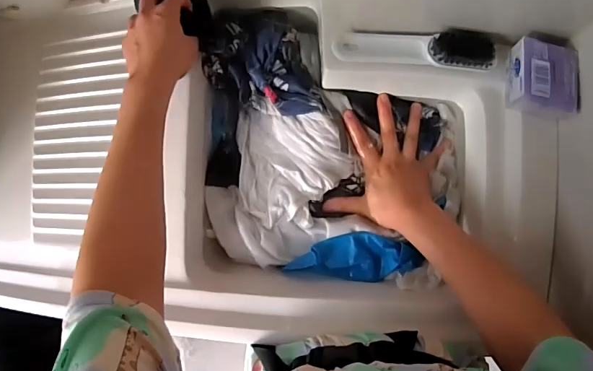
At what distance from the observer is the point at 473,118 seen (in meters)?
0.52

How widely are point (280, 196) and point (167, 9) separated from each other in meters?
0.28

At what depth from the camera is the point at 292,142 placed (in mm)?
578

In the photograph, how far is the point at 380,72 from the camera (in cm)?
52.3

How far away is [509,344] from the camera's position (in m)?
0.38

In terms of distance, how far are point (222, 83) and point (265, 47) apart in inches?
3.06

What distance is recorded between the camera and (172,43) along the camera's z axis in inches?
17.64

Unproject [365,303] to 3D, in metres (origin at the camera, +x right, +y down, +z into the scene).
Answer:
(0.087, 0.144, 0.532)

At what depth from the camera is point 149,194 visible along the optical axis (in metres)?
0.39

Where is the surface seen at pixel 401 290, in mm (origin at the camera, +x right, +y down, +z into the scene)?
(134, 130, 540)

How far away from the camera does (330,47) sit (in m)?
0.50

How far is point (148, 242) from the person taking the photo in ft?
1.23

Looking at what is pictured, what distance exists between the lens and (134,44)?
0.45 m

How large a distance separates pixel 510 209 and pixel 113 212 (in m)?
0.43

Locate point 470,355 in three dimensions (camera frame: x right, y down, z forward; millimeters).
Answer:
(208, 191, 464)
